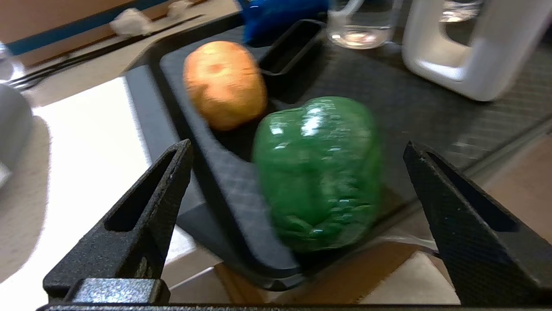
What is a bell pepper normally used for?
Cooking and eating
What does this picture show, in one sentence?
It shows a close view between two dark gripper fingers of a green, pepper-like item and an orange item resting on a dark surface among blurred household objects.
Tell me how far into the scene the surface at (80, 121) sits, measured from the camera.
0.277 meters.
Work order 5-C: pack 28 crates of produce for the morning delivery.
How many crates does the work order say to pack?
The work order says to pack 28 crates.
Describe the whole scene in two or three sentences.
A shiny green item that looks like a bell pepper sits on a dark mat or tray, with a rounded orange item just behind it. A white object with a handle-like opening, something clear and something blue are blurred in the background. Two dark gripper fingers reach in from the left and right sides.
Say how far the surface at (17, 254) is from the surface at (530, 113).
0.413 meters.
